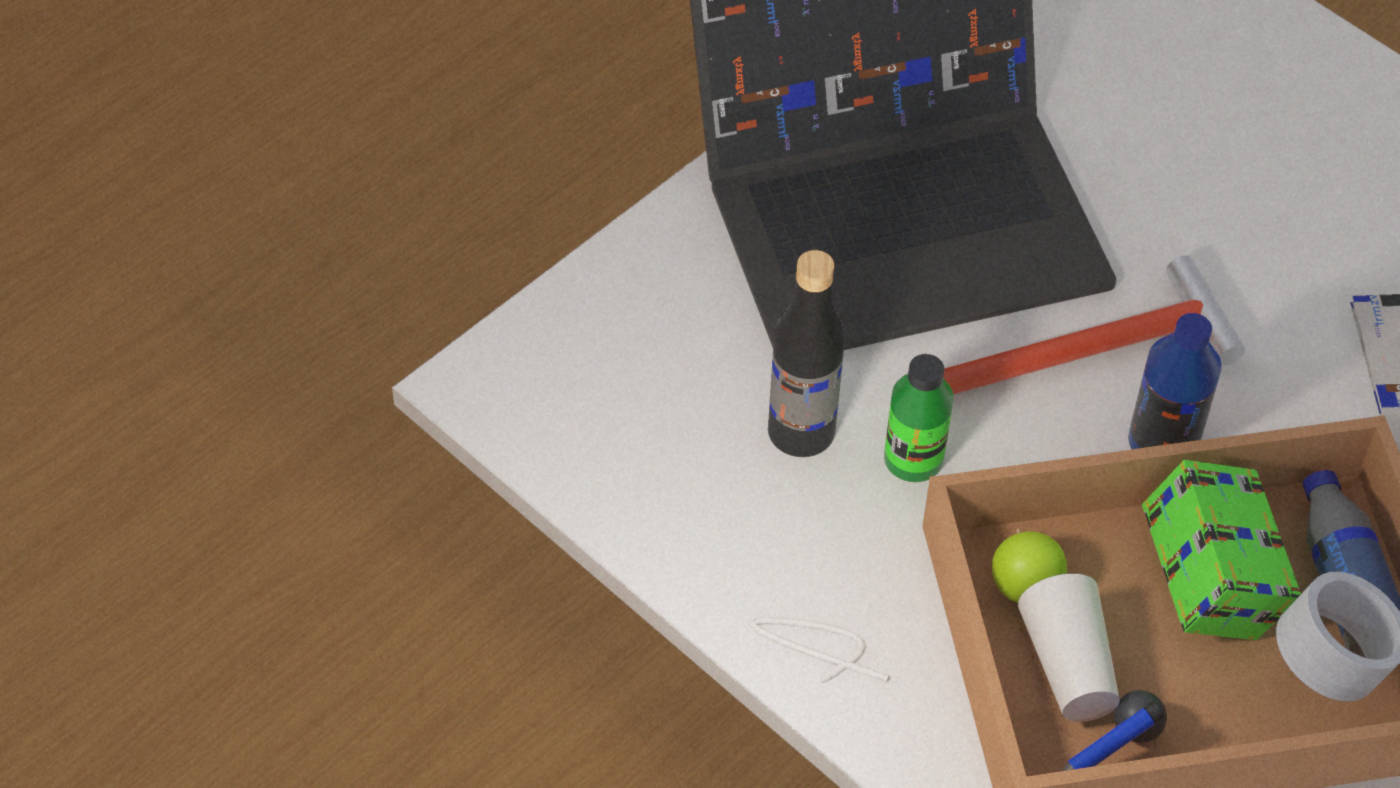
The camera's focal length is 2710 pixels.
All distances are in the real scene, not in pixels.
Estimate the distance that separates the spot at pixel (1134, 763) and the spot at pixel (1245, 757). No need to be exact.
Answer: A straight line from the spot at pixel (1134, 763) to the spot at pixel (1245, 757) would be 0.1 m long.
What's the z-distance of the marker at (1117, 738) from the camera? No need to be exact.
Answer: The distance between the camera and the marker at (1117, 738) comes out to 2.2 m.
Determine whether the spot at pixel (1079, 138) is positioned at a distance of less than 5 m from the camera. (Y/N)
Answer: Y
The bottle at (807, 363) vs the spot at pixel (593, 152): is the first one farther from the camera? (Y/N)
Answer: N
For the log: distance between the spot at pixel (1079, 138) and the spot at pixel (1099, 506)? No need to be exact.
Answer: The vector from the spot at pixel (1079, 138) to the spot at pixel (1099, 506) has a length of 0.4 m.
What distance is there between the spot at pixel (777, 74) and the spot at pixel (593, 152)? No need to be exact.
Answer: The estimated distance from the spot at pixel (593, 152) to the spot at pixel (777, 74) is 1.1 m.
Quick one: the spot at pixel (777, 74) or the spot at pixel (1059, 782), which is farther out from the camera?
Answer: Comparing the spot at pixel (1059, 782) with the spot at pixel (777, 74), the object at greater depth is the spot at pixel (777, 74).
